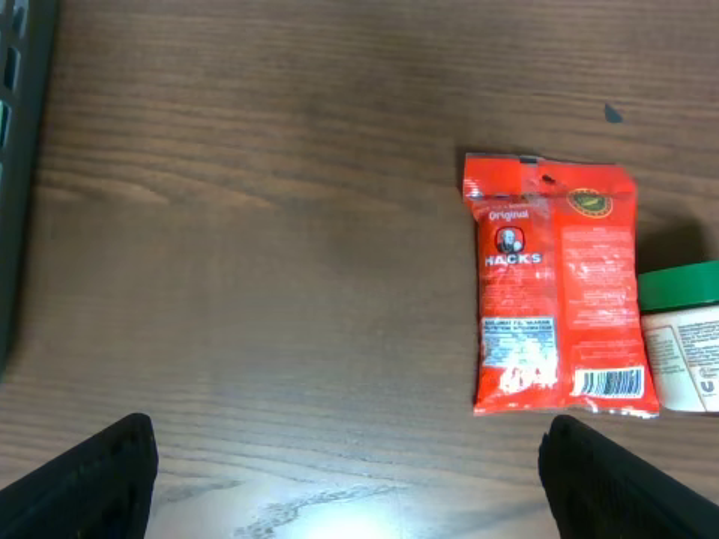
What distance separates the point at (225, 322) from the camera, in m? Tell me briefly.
Along the camera's viewing axis, the point at (225, 322) is 0.322 m out.
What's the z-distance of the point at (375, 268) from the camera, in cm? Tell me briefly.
Measured from the camera, the point at (375, 268) is 32.9 cm away.
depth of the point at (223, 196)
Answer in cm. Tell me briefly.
In camera coordinates, the point at (223, 196) has a depth of 33.3 cm.
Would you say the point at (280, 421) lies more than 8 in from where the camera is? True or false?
True.
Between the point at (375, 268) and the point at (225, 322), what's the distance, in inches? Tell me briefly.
Measured point to point, the point at (375, 268) and the point at (225, 322) are 4.2 in apart.
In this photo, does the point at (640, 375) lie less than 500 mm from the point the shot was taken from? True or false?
True.
